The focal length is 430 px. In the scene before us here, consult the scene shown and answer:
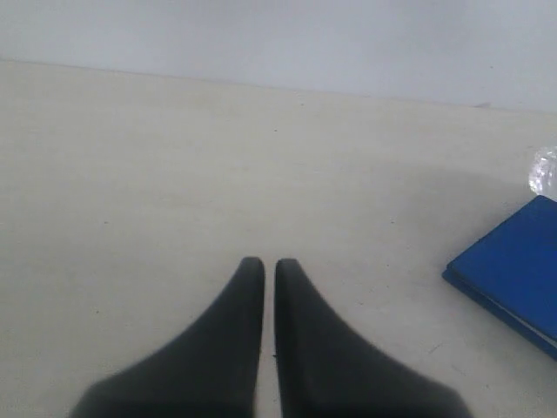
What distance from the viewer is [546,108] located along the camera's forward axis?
0.65m

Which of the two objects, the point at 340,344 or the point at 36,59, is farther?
the point at 36,59

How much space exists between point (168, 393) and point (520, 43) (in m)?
0.69

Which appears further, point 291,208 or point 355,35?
point 355,35

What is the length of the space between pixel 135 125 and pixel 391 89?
0.37 meters

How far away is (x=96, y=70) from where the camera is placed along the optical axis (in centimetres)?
65.2

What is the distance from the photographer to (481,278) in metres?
0.35

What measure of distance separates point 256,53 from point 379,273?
1.302 feet

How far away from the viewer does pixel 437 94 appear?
649 mm

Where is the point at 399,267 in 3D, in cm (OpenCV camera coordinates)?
(10.4, 6.6, 36.5)

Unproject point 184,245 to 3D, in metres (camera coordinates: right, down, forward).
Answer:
(-0.079, 0.047, 0.365)

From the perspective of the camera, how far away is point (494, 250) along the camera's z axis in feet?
1.25

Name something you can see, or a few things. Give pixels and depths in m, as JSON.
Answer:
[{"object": "blue binder", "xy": [514, 270], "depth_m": 0.362}]

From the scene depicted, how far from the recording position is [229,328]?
7.7cm

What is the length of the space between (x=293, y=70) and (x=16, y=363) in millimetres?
503

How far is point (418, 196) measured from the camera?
45.3 centimetres

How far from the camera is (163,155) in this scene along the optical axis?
0.48 m

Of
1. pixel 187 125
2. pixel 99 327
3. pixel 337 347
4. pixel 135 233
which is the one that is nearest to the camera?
pixel 337 347
